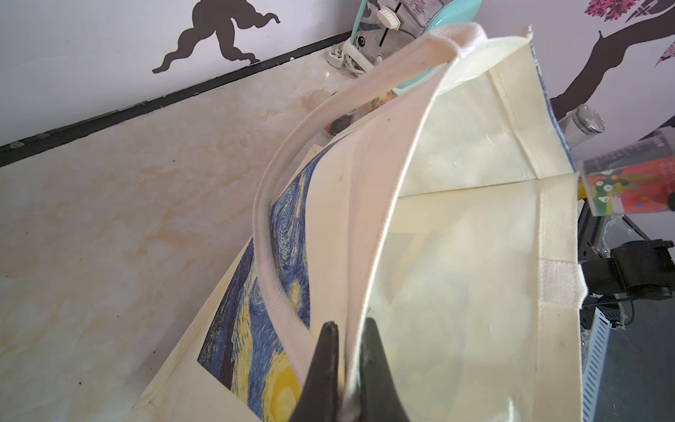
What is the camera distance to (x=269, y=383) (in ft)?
0.515

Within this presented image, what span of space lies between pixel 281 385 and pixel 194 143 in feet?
1.211

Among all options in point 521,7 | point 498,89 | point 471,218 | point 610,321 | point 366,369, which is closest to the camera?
point 366,369

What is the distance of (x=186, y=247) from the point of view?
33.4 cm

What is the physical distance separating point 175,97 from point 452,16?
52.5cm

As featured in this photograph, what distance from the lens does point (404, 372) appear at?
24.6cm

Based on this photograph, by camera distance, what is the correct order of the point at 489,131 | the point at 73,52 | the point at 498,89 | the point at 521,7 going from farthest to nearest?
1. the point at 521,7
2. the point at 73,52
3. the point at 489,131
4. the point at 498,89

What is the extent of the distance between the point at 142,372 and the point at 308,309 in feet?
0.934

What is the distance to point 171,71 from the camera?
404 mm

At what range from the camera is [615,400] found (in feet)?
1.402

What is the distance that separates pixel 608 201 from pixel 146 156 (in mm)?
558

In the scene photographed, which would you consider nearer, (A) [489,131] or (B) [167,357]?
(A) [489,131]

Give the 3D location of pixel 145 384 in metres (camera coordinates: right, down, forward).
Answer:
(-0.209, 0.176, 0.278)

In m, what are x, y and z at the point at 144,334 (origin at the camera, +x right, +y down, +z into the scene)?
(-0.223, 0.132, 0.292)

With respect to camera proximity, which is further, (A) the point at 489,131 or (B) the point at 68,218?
(B) the point at 68,218

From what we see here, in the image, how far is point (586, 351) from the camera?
44.6 cm

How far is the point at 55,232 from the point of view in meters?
0.301

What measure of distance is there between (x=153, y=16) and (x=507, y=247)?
534 mm

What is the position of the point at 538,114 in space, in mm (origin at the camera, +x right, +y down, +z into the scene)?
(159, -71, 185)

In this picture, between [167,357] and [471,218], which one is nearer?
[471,218]

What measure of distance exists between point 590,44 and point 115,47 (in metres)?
0.908

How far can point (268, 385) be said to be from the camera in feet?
0.516

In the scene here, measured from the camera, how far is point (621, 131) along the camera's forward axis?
1.828 feet
